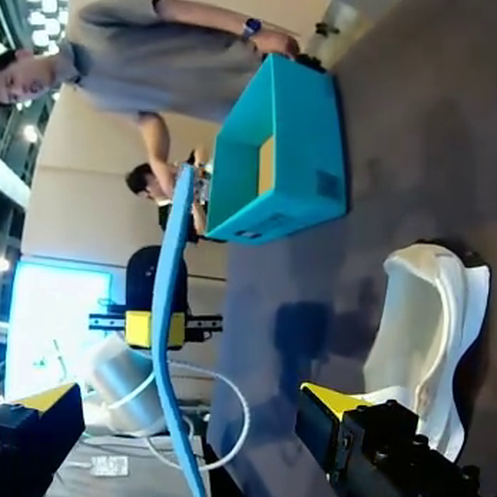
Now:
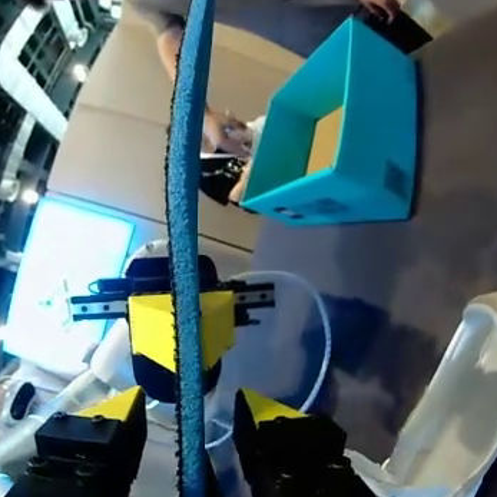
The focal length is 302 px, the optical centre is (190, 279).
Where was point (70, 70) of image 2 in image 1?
[21, 133]
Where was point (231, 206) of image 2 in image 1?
[201, 241]
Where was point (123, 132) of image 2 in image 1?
[84, 188]
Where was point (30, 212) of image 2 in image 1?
[5, 280]
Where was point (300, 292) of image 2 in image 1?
[272, 300]
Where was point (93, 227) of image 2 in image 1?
[71, 283]
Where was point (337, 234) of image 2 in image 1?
[291, 242]
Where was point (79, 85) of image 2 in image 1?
[31, 146]
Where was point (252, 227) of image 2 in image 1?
[221, 255]
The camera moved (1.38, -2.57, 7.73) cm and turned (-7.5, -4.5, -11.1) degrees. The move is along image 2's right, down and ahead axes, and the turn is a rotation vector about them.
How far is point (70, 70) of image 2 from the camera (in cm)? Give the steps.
Match in image 1: (21, 133)
Lens distortion: too large to triangulate
Estimated depth ≈ 446.5 cm
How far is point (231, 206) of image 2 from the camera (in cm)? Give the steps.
Match in image 1: (201, 241)
Lens distortion: small
With the camera's turn undone = (201, 241) rotated by (7.5, 4.5, 11.1) degrees = (237, 205)
Parallax in x = 237 - 231 = 6 px, too small to triangulate
Estimated depth ≈ 199.7 cm
